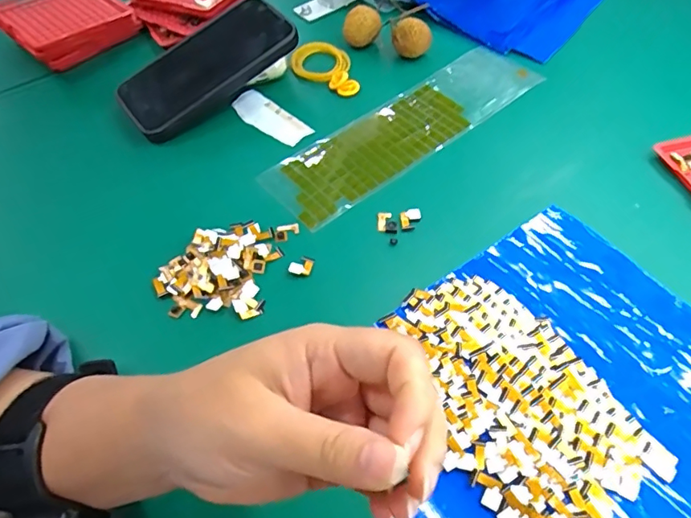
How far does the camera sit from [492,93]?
0.465m

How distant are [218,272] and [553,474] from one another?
234 millimetres

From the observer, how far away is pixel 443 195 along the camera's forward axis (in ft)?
1.292

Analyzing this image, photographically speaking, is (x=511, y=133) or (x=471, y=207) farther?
(x=511, y=133)

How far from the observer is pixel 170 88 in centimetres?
44.8

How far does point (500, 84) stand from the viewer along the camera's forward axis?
1.544ft

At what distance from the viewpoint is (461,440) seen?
282 mm

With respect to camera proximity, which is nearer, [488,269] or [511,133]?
[488,269]

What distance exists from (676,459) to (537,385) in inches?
3.04

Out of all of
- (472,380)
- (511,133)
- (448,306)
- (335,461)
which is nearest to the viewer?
(335,461)

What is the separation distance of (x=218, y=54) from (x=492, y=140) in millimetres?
254

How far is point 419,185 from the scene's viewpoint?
0.399 m

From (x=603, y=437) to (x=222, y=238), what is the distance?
0.266m

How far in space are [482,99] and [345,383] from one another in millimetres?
354

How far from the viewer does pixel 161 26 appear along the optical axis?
51.2cm

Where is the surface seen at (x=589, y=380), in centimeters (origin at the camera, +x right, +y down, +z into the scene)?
(14.3, 7.1, 30.0)

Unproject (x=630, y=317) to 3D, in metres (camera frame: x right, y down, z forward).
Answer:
(0.183, 0.037, 0.329)

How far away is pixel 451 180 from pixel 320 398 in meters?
0.259

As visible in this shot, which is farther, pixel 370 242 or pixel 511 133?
pixel 511 133

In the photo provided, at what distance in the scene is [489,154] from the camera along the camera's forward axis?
16.67 inches

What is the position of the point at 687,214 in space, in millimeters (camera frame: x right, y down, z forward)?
(252, -33, 377)

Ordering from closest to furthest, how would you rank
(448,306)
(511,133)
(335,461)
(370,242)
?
1. (335,461)
2. (448,306)
3. (370,242)
4. (511,133)

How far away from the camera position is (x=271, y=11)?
1.515 feet
